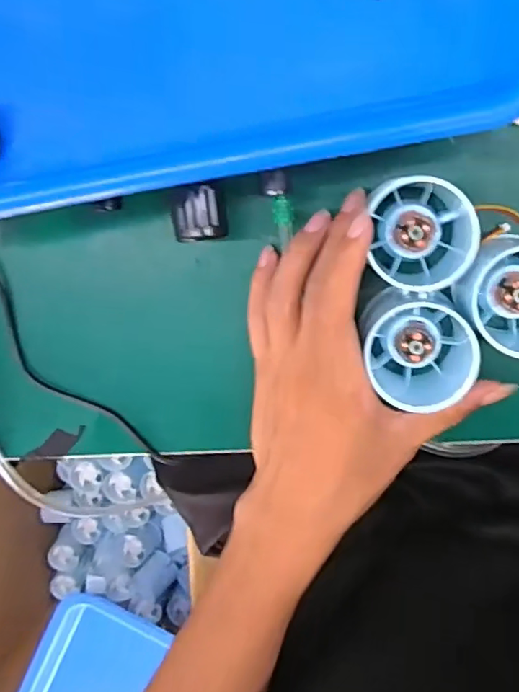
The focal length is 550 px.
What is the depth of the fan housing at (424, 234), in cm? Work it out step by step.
Edges: (424, 176), (424, 292)
Actual size ≈ 5.8 cm
Size in the image = 292 - 176 = 116 px
Depth = focal length · actual size / size in the image = 550 · 5.8 / 116 = 27.5 cm
